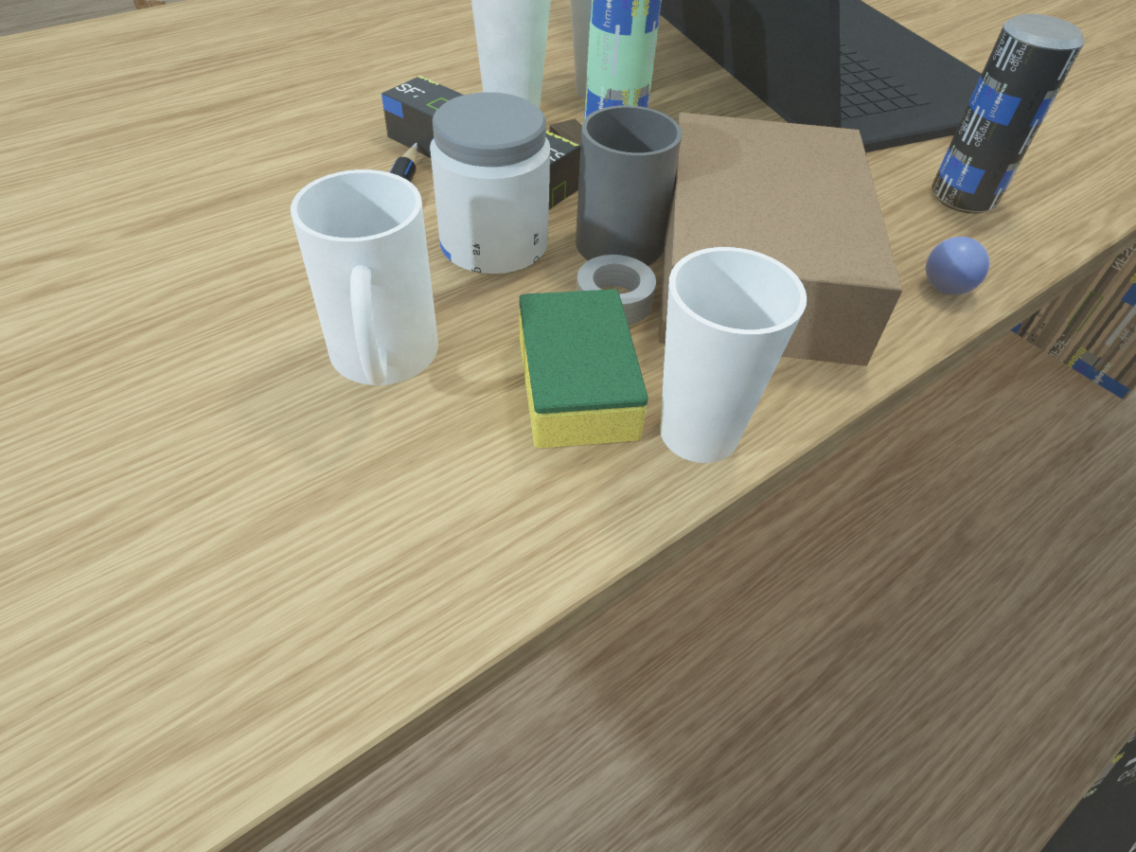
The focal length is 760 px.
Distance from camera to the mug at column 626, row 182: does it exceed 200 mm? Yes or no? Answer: Yes.
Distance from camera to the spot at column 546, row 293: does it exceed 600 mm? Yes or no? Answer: No.
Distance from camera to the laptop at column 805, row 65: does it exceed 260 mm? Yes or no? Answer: Yes.
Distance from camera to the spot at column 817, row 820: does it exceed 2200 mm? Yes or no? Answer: No.
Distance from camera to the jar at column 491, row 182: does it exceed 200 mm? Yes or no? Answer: Yes.
